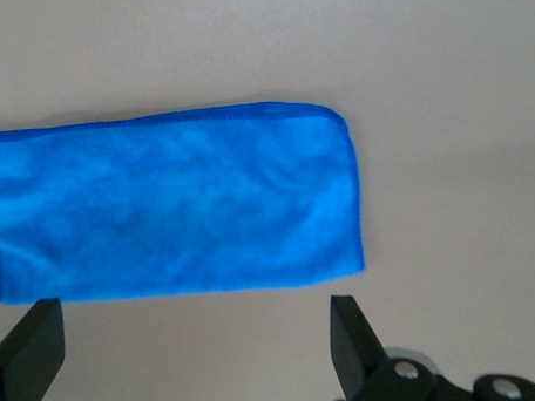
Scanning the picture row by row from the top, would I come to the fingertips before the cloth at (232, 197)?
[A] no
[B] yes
A
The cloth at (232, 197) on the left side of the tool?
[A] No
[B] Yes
A
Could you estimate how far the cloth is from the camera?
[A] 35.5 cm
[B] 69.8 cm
A
